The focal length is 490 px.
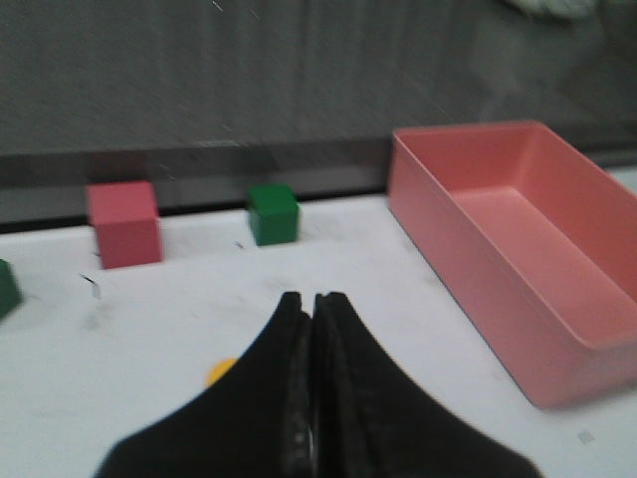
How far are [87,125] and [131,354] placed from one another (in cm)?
24.5

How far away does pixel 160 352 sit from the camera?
43.2 centimetres

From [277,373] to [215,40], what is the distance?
29.04 inches

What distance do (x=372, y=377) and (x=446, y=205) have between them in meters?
0.454

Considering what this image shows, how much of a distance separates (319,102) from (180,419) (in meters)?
0.602

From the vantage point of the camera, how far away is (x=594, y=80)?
0.870 m

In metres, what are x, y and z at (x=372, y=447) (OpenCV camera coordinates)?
(0.007, 0.029, 0.061)

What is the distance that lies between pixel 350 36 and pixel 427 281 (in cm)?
49.2

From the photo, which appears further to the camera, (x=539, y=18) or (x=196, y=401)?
(x=539, y=18)

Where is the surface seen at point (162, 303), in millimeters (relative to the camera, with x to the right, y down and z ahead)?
(-151, 83, 472)

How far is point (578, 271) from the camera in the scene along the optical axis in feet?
1.988

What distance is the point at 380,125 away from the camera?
2.021 ft

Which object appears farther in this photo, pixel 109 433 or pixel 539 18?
pixel 539 18

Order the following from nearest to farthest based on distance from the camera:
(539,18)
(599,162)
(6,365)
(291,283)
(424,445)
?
(424,445) < (6,365) < (291,283) < (599,162) < (539,18)

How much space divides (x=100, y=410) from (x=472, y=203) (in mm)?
515

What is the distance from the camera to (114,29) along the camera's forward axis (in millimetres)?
711

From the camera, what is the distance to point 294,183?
1.980 feet

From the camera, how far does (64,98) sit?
550mm

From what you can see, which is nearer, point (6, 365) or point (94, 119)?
point (6, 365)

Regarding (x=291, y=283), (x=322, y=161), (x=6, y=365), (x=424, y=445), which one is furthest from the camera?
(x=322, y=161)

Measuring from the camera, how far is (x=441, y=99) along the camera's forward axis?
71.0 cm

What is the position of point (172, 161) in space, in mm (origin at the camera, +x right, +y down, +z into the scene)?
(-157, -59, 523)

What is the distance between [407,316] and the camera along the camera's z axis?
509 mm
